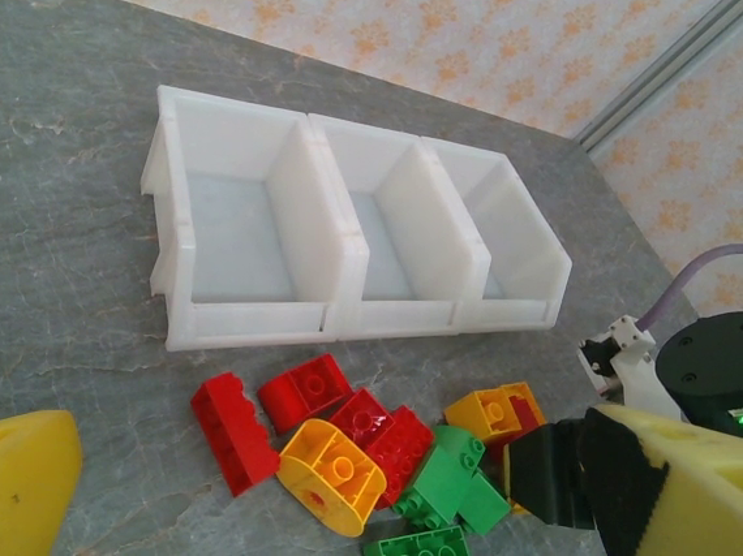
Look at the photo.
Operator: If the image were flipped vertically, which would be further left, the green brick at (428, 503) or the red lego at (237, 438)?
Robot: the red lego
Operator: Would shifting the gripper slightly leftward, as seen by the camera, bring it nearer to the red lego at (237, 438)?
Robot: yes
